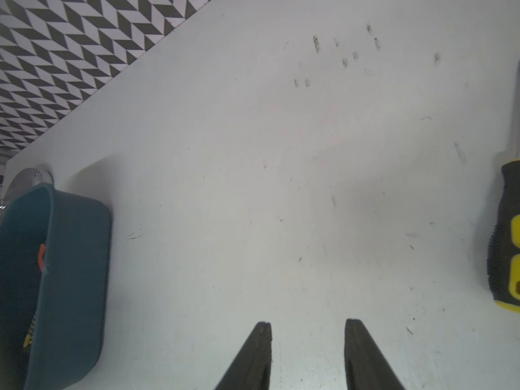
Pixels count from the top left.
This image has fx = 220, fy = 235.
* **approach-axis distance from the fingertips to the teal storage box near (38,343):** 7.6 centimeters
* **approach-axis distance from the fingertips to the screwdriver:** 3.5 centimeters
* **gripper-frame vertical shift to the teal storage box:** 13.2 centimeters down
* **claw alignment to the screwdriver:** 12.0 centimeters to the right / 1.1 centimeters up
